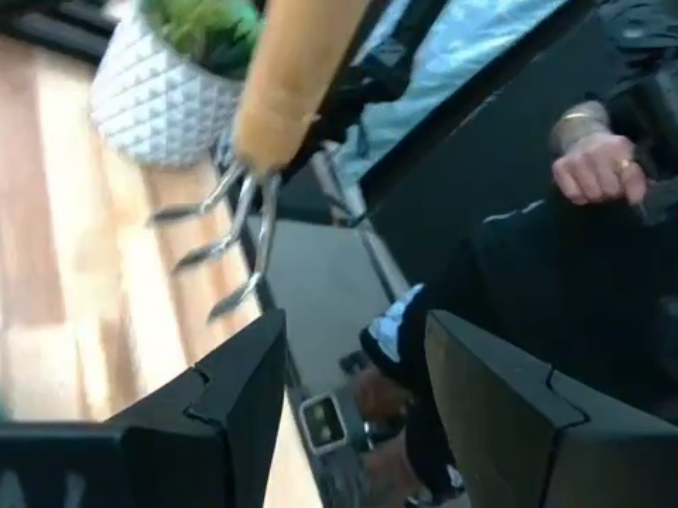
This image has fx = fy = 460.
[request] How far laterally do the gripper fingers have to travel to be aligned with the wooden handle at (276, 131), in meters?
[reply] Left 0.019 m.
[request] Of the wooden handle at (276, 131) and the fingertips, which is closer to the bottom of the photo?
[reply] The fingertips.
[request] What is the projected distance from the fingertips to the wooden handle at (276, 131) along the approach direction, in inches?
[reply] 0.4 in.
